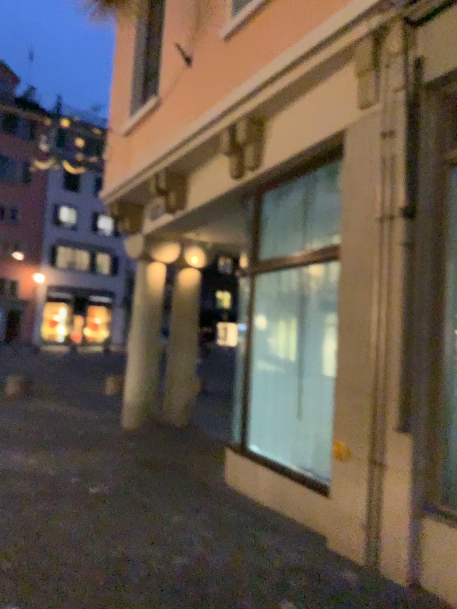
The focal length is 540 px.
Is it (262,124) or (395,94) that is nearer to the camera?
(395,94)

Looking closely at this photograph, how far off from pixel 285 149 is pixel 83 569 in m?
3.40

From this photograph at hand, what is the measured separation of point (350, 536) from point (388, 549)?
0.98ft

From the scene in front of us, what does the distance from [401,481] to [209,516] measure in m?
1.58

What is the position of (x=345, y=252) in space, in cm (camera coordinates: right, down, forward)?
(78, -35, 364)

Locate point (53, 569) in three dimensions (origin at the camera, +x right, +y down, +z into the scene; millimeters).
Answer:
(-968, 1468, 3050)

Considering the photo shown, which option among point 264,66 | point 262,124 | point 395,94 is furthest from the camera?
point 262,124

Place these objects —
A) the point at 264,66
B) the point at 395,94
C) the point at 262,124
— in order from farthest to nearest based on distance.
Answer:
the point at 262,124, the point at 264,66, the point at 395,94

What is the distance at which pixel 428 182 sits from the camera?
3181 millimetres

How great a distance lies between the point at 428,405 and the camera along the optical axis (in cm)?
319

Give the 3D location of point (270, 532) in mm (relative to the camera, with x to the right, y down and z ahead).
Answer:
(290, 1590, 3851)

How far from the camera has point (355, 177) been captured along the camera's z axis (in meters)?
3.64

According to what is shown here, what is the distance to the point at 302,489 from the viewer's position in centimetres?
405

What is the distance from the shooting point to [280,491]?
170 inches

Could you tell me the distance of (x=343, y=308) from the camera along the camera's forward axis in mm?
3620

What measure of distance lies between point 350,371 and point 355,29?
2279mm

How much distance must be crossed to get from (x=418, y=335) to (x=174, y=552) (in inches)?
77.3

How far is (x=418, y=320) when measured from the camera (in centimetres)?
315

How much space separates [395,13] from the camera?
3.28m

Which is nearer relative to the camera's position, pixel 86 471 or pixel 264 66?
pixel 264 66

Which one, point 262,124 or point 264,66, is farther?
point 262,124

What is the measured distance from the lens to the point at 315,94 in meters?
4.19

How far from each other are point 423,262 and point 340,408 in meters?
1.09
